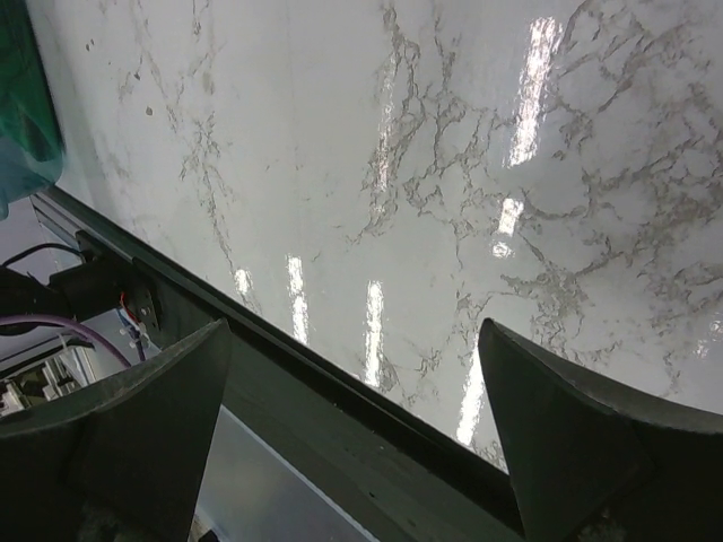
Of the spot at <624, 509> and the spot at <122, 285>, nearest the camera position is the spot at <624, 509>.
The distance between the lens and the spot at <606, 498> is seven centimetres.
In this image, the depth of the spot at <681, 383> is roughly sixteen centimetres.
The distance of the spot at <624, 509> from the spot at <315, 60> is about twenty-one centimetres.
For the spot at <154, 377> versus the spot at <315, 60>, the deeper object is the spot at <315, 60>.
From where the picture was taken, the spot at <124, 32> is about thirty-two centimetres away.
